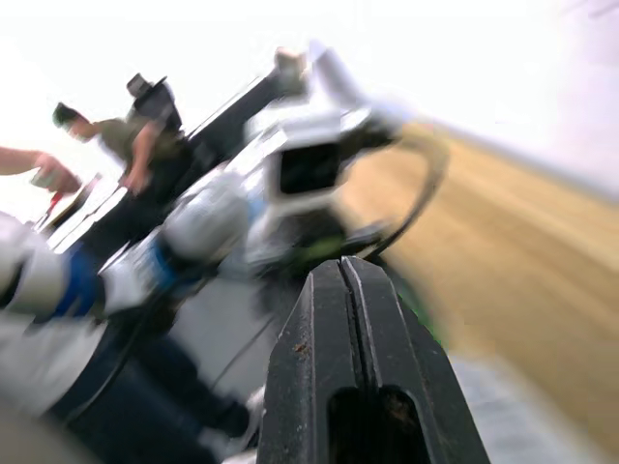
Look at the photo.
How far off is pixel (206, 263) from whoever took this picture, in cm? About 32.8 centimetres
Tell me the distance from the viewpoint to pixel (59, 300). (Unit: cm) About 29.7 centimetres
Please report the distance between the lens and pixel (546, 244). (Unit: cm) About 37.6 centimetres
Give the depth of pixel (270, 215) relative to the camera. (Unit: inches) About 7.9 inches
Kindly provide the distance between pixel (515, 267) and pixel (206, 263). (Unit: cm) About 30.3 centimetres
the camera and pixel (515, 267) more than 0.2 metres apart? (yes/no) Yes
